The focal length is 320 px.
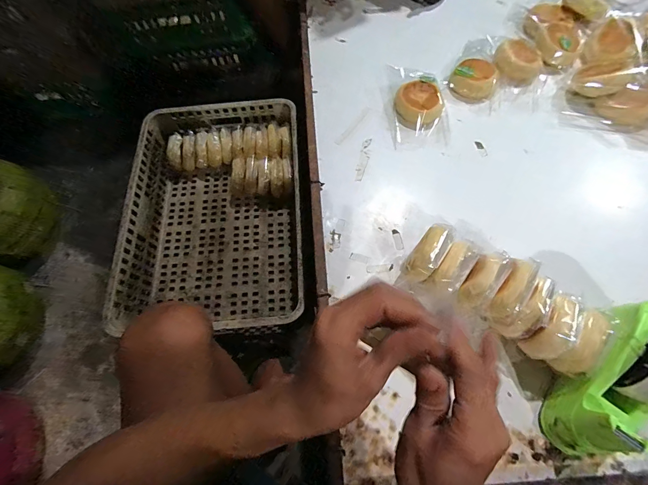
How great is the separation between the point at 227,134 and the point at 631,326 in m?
0.92

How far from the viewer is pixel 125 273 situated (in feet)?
2.36

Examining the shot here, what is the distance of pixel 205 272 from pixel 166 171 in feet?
1.10

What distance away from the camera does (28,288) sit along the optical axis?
2.436 feet

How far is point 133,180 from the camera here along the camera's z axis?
2.573 ft

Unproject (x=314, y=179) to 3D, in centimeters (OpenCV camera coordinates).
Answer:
(-1.8, -11.6, 59.1)

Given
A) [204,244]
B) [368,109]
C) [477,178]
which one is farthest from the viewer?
[204,244]

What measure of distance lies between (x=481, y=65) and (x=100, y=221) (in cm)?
114.9

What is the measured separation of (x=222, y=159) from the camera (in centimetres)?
92.0

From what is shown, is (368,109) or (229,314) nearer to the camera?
(368,109)

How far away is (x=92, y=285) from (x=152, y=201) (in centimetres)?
27.6

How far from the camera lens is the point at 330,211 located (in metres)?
0.57

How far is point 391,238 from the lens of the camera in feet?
1.79

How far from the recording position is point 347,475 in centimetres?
41.0

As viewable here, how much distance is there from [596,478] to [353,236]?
17.46 inches

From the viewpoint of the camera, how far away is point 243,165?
2.841 ft

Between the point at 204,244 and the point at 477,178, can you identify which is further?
the point at 204,244

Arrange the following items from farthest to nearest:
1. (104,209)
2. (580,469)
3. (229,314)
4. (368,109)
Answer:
1. (104,209)
2. (229,314)
3. (368,109)
4. (580,469)

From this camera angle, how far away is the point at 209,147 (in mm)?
900

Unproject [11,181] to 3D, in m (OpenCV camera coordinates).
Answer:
(-0.748, -0.145, 0.770)

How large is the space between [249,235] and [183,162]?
298 millimetres

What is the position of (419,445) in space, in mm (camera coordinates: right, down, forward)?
(64, 136, 215)

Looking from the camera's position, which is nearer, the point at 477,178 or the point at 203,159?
the point at 477,178
